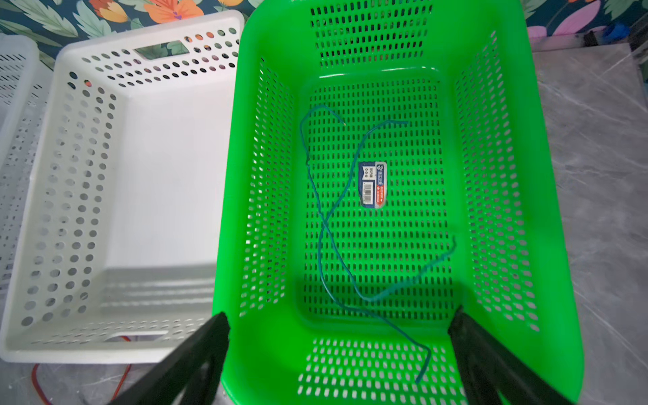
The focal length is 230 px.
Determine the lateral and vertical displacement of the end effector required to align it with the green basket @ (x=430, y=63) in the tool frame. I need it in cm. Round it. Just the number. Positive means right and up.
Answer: (12, 10)
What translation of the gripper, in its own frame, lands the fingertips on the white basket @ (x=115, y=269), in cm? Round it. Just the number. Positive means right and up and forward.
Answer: (-30, -13, 17)
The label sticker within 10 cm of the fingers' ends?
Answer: no
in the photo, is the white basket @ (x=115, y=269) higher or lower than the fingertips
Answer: higher
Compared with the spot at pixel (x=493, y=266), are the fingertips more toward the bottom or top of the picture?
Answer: bottom
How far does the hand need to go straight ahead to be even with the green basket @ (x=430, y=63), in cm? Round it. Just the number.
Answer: 26
